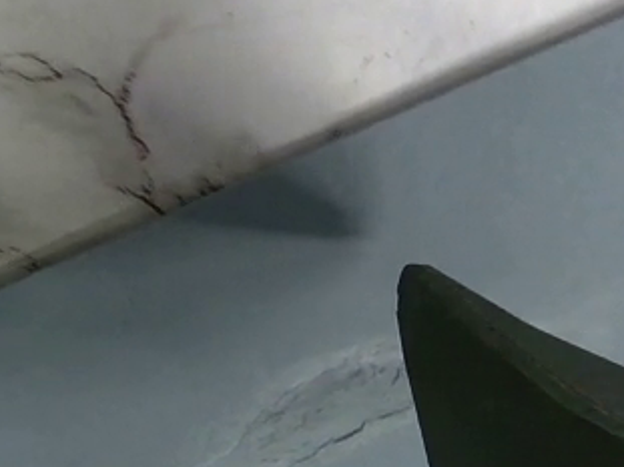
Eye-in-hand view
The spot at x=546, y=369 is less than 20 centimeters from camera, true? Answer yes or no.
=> Yes
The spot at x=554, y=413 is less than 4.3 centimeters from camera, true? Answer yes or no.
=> No
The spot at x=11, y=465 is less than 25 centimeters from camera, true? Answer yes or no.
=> Yes
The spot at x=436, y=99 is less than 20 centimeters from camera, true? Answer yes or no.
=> Yes
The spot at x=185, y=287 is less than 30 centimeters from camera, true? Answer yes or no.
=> Yes
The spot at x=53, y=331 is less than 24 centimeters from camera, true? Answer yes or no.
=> Yes
